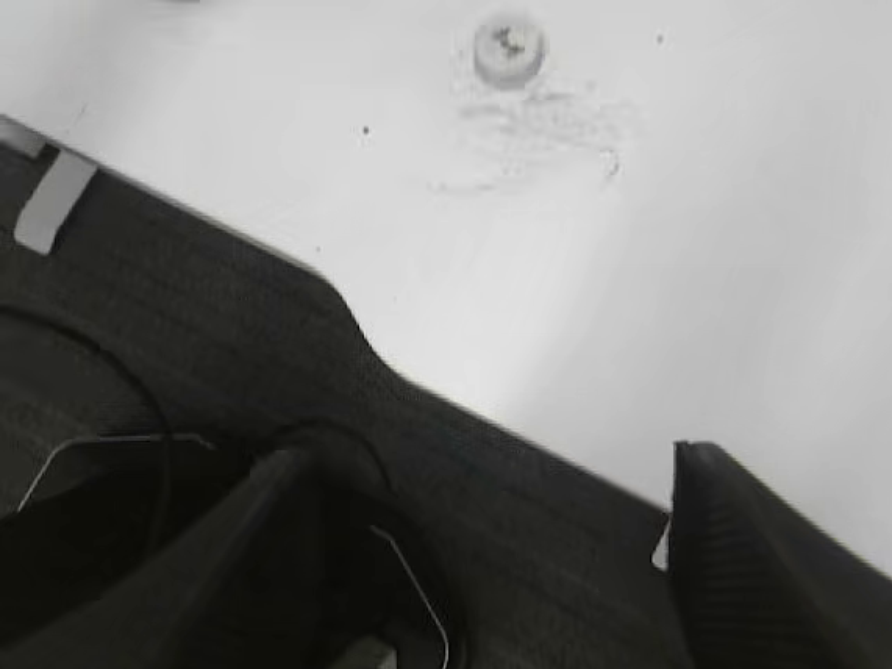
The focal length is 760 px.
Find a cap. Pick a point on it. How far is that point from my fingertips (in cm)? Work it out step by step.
Where the fingertips would meet: pixel (496, 507), depth: about 12.1 cm
Cap: pixel (511, 47), depth: about 34.0 cm
Ahead = object depth - fingertip depth = 34.0 - 12.1 = 21.9 cm
Right of the fingertips: about 0.5 cm
Down from the fingertips: about -15.7 cm
Distance = sqrt(ahead^2 + right^2 + down^2) = sqrt(21.9^2 + 0.5^2 + (-15.7)^2) = 27.0 cm
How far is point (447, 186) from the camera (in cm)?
32.8
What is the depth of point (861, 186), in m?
0.33
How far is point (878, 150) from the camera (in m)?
0.33
